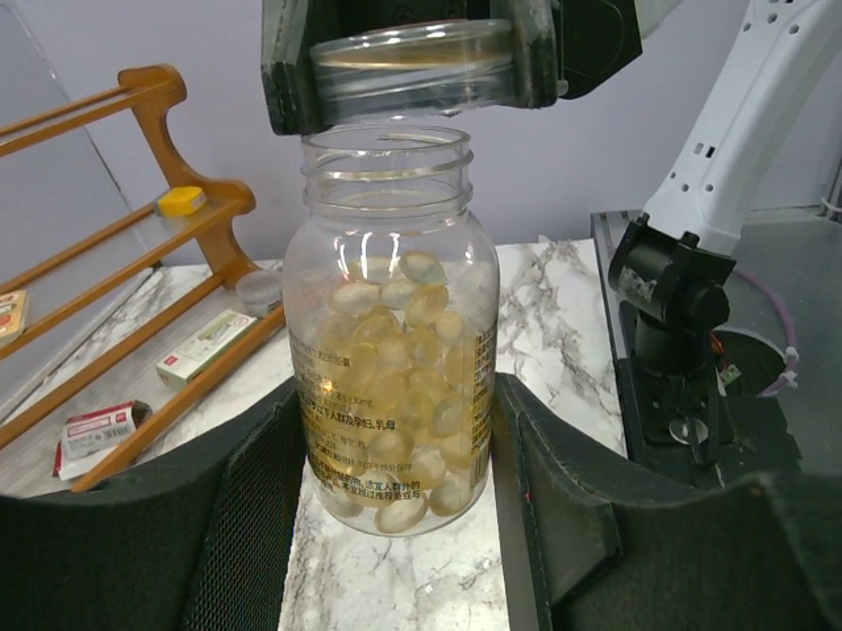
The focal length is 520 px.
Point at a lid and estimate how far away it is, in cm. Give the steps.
Pixel: (442, 66)
Endpoints: (316, 78), (512, 62)
Size in pixels = sqrt((512 - 316)^2 + (78 - 62)^2) = 197 px
Actual size: about 3.6 cm
Distance from the camera = focal length * actual size / size in pixels = 520 * 3.6 / 197 = 9.5 cm
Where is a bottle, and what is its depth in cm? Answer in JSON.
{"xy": [392, 272], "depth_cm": 10.3}
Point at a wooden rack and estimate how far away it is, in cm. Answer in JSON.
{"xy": [150, 91], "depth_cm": 55.4}
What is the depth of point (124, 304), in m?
0.794
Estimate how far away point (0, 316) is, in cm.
46.2
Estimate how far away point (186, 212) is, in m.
0.613
